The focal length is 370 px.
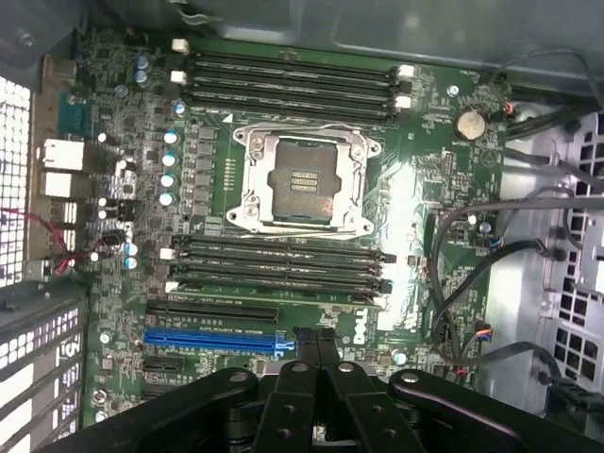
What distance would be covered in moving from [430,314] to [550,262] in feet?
0.349

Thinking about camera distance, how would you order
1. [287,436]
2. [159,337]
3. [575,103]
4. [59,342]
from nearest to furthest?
1. [287,436]
2. [59,342]
3. [159,337]
4. [575,103]

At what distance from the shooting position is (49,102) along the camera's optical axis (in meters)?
0.224

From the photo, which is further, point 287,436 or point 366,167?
point 366,167

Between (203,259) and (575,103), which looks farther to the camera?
(575,103)

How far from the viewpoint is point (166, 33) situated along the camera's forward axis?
0.814ft

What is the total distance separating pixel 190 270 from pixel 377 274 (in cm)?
13.1

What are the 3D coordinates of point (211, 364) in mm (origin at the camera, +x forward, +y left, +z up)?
(264, 64, -96)

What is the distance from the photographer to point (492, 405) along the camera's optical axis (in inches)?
3.49

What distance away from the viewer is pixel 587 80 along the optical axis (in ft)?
0.857

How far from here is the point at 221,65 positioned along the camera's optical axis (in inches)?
9.82

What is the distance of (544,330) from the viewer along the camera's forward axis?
28.9cm

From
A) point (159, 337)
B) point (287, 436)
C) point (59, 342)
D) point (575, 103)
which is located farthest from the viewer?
point (575, 103)

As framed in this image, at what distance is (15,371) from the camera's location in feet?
0.615

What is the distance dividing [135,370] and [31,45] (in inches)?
8.20

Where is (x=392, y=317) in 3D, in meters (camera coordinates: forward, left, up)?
(0.269, -0.066, -0.063)

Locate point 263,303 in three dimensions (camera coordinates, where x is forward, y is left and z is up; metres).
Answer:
(0.263, 0.026, -0.051)

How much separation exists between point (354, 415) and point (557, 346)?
27.7cm

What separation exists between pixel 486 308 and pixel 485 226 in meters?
0.061

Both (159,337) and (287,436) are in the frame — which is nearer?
(287,436)

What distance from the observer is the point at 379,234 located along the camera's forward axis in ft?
0.867

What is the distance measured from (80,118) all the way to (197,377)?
0.638 ft

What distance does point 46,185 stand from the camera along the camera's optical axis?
0.732 feet
